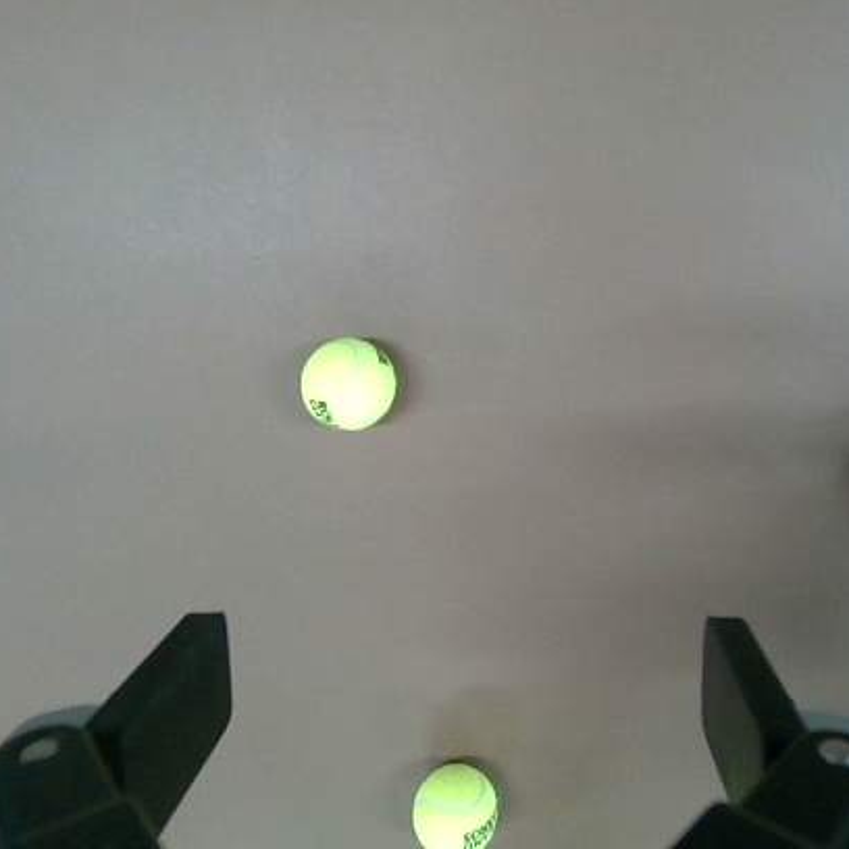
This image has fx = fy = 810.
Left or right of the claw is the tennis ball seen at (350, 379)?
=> left
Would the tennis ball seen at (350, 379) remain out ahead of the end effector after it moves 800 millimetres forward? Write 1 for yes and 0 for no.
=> 0
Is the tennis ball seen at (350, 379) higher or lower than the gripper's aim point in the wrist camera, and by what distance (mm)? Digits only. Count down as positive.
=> -10
